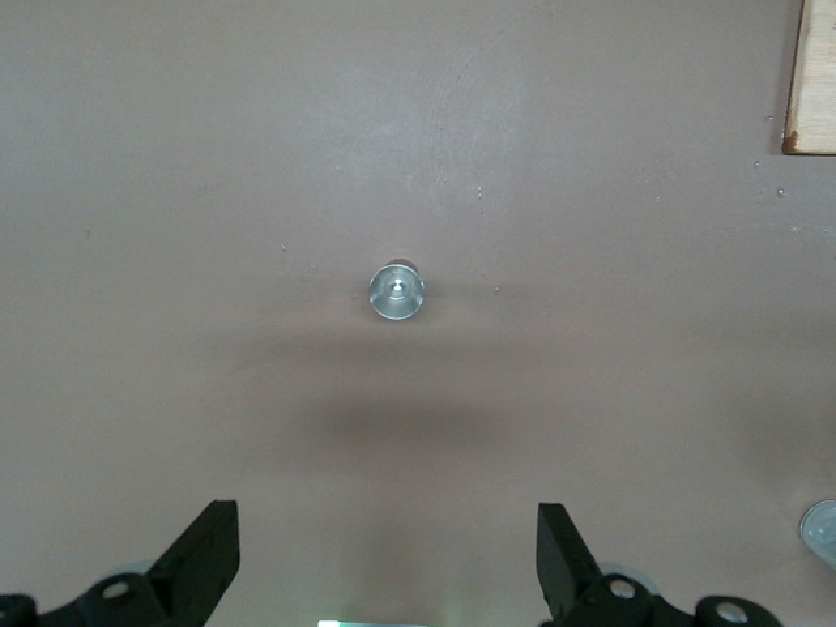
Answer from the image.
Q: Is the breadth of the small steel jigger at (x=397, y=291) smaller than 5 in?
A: Yes.
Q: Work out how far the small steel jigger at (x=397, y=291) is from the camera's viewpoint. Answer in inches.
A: Roughly 17.3 in.
